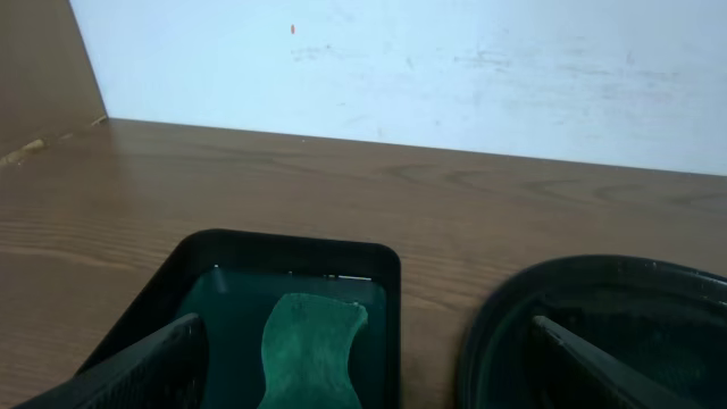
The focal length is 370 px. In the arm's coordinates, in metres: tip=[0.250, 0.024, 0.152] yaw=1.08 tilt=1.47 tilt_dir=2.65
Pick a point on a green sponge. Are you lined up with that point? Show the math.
Green sponge: at (314, 324)
Going straight down, the gripper lands: below the picture
Offset right in the picture ≈ -0.029 m
Offset up in the picture ≈ 0.111 m
Picture right, in the arm's axes = (cos(yaw), sin(yaw)) = (cos(1.08), sin(1.08)) = (0.471, 0.882)
Picture up, in the arm's axes = (-sin(yaw), cos(yaw)) = (-0.882, 0.471)
Move = offset right · picture right + offset up · picture up = -0.029 · (0.471, 0.882) + 0.111 · (-0.882, 0.471) = (-0.112, 0.027) m
New position = tip + move = (0.250, 0.024) + (-0.112, 0.027) = (0.138, 0.051) m
Distance to move = √((-0.112)² + 0.027²) = 0.115 m
Lined up (within 0.02 m)? 0.115 ≥ 0.02, so no
